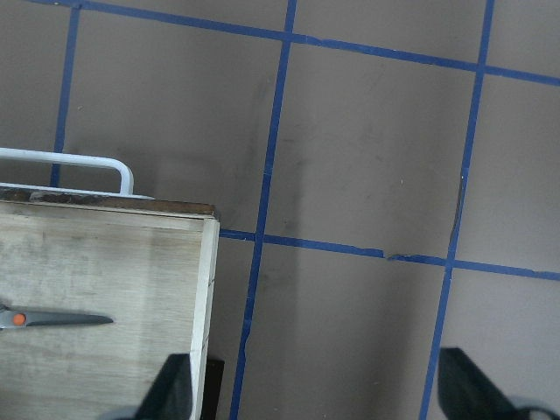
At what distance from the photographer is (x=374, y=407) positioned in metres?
0.513

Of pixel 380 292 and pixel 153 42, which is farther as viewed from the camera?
pixel 380 292

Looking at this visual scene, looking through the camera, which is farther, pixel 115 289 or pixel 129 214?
pixel 115 289

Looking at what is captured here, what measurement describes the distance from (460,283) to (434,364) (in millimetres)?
109

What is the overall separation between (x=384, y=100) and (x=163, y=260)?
1.025 ft

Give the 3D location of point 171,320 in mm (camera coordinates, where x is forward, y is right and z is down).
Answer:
(375, -101, 101)

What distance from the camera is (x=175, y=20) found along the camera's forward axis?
18.36 inches

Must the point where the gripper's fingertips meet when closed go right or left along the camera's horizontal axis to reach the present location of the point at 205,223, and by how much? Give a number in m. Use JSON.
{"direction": "left", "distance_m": 0.076}

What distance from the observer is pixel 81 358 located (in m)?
0.368

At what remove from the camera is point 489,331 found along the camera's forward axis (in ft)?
1.684

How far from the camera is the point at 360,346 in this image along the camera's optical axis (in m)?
0.506

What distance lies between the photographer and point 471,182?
0.498 metres

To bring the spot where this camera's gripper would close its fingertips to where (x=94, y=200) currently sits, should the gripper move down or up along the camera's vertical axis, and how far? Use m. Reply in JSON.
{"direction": "up", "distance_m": 0.066}

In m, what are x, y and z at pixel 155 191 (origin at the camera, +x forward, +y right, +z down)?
(0.479, -0.148, -0.024)

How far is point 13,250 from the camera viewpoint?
371mm

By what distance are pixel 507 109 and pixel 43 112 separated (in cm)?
55.1

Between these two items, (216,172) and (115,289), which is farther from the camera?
(216,172)

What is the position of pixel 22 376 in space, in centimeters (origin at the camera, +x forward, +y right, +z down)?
(36.3, -23.3, 14.8)

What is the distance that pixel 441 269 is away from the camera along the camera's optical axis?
50.4 cm

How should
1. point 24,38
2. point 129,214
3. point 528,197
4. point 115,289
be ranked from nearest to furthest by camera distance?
1. point 129,214
2. point 115,289
3. point 24,38
4. point 528,197

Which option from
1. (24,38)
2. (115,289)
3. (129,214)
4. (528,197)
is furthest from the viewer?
(528,197)

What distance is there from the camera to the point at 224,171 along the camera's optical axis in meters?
0.482

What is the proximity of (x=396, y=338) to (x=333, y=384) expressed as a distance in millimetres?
98

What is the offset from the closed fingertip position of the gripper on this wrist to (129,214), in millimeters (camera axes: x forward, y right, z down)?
(170, -136, -55)

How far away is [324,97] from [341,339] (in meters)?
0.295

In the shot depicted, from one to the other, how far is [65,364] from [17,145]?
261 mm

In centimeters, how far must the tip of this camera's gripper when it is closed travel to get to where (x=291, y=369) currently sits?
37.0
